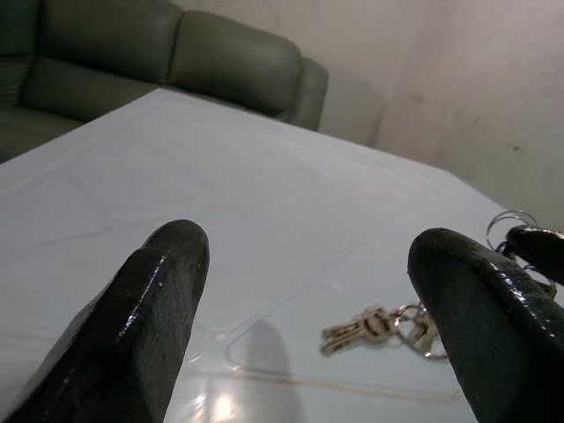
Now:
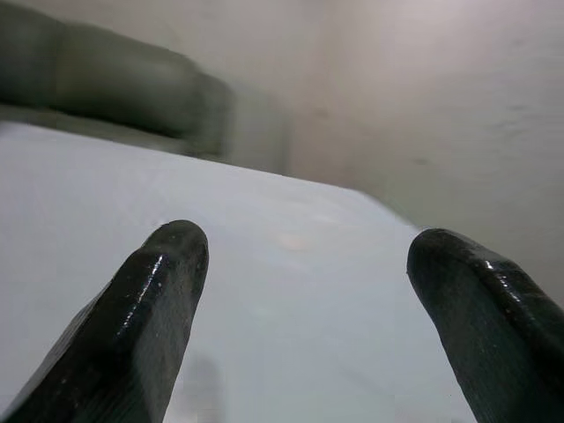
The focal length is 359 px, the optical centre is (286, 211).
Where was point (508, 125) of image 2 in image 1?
out of view
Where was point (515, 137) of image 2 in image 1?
out of view
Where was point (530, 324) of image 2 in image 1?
on the gripper
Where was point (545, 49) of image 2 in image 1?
out of view
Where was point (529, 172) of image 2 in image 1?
out of view
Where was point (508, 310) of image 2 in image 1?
on the gripper
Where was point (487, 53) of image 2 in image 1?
out of view
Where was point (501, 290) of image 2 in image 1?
on the gripper
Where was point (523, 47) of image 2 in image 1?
out of view
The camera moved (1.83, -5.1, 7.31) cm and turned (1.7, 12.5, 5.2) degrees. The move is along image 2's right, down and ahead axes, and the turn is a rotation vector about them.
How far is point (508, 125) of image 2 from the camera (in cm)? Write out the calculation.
Match in image 1: out of view, so can't triangulate
Depth ≈ 83.3 cm
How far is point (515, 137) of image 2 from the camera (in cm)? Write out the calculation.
Match in image 1: out of view, so can't triangulate
Depth ≈ 81.9 cm
